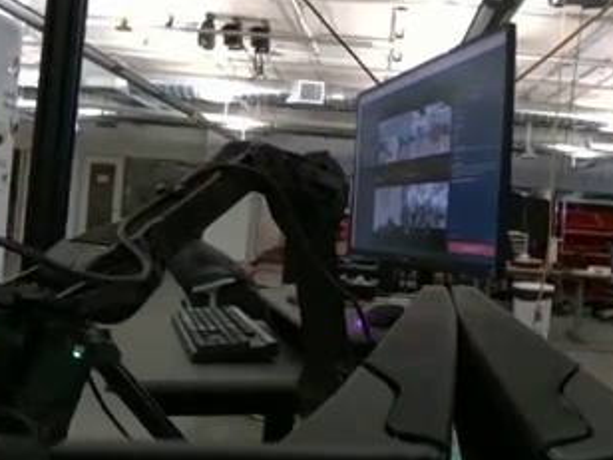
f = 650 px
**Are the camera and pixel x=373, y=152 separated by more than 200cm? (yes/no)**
no

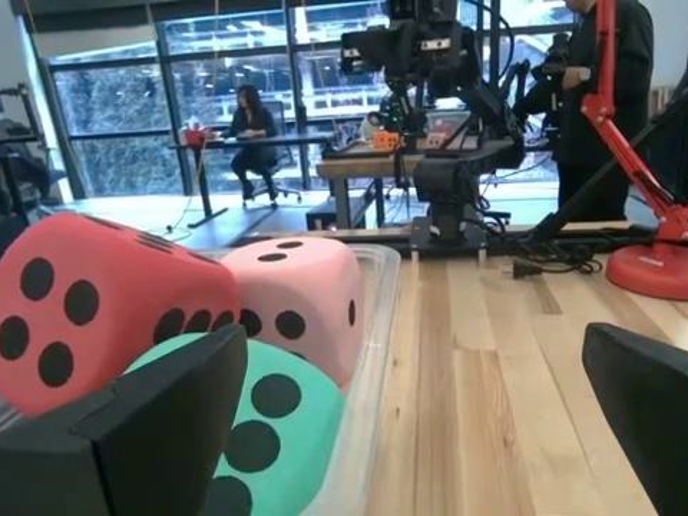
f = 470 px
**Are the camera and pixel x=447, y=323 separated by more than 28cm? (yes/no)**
yes

